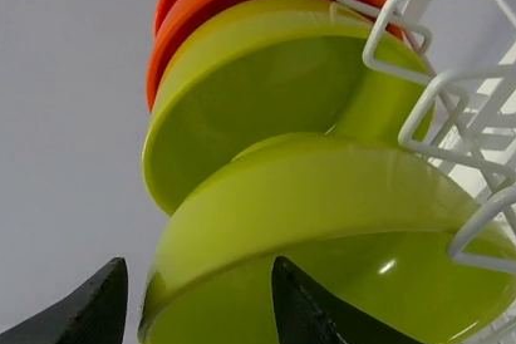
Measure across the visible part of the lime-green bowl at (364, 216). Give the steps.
Actual size ≈ 8.5 cm
Edge pixels: (145, 295), (469, 215)
Apparent size = √((469 − 145)² + (295 − 215)²) = 334 px
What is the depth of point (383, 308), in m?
0.185
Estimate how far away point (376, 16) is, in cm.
19.7
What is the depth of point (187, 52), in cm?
18.7
